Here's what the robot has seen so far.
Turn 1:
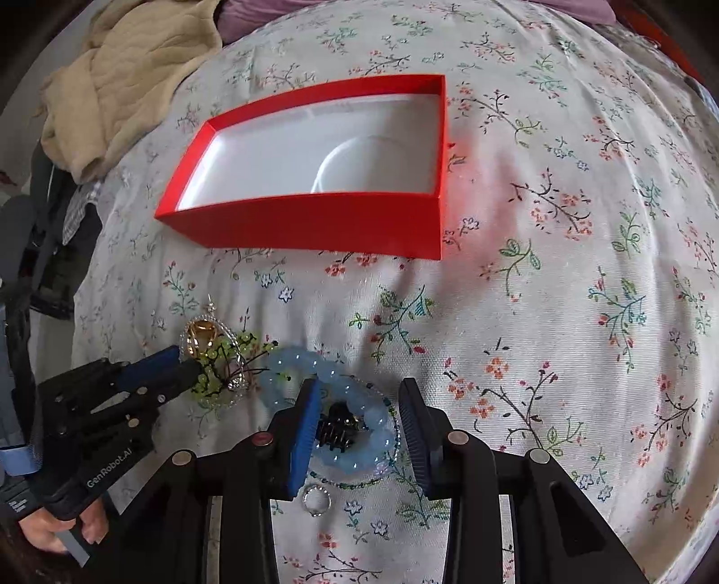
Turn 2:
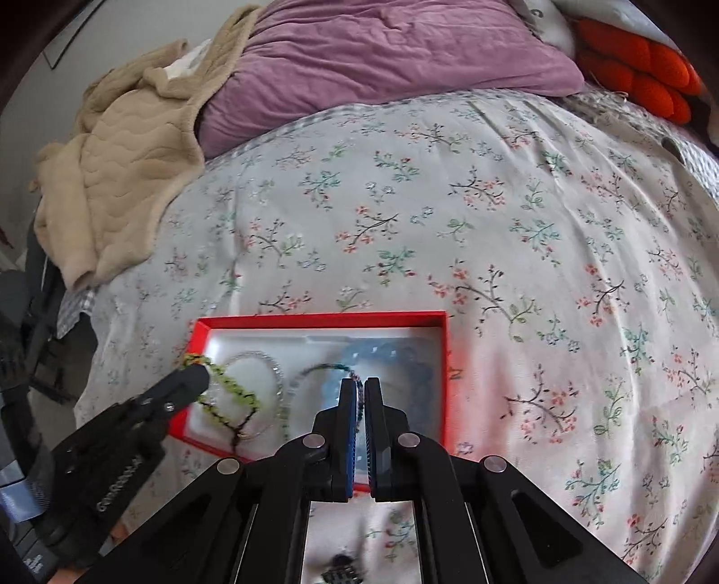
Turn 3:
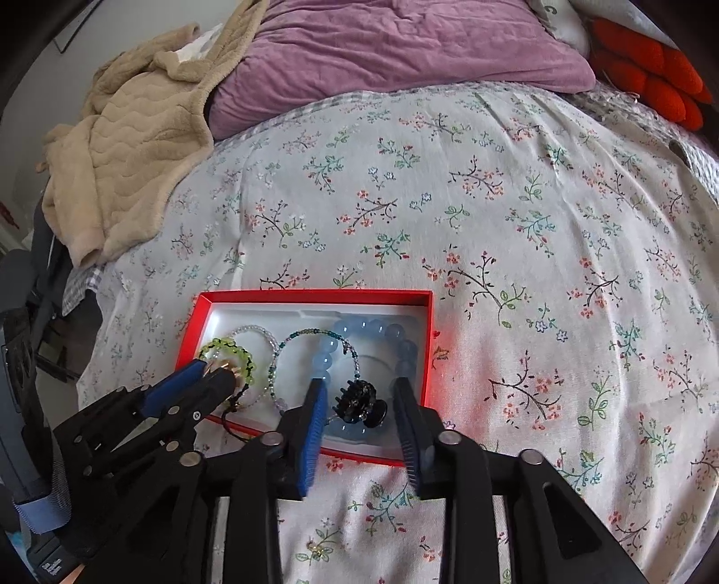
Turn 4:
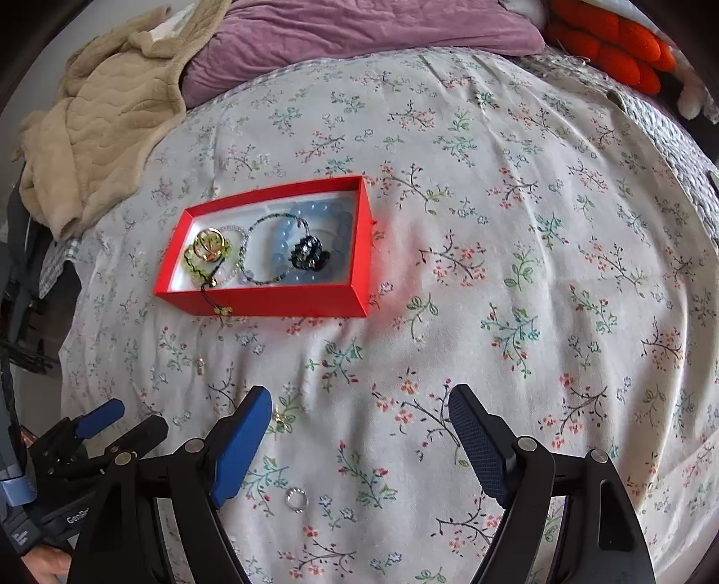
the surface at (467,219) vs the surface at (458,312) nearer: The surface at (458,312).
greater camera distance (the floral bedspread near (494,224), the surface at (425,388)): The floral bedspread near (494,224).
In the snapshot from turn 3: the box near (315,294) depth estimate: 17.0 centimeters.
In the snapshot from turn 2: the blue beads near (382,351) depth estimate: 15.5 centimeters.
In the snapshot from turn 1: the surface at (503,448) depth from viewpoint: 10.7 centimeters.
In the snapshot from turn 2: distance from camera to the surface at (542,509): 4.5 centimeters.
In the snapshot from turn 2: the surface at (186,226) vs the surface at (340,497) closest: The surface at (340,497).
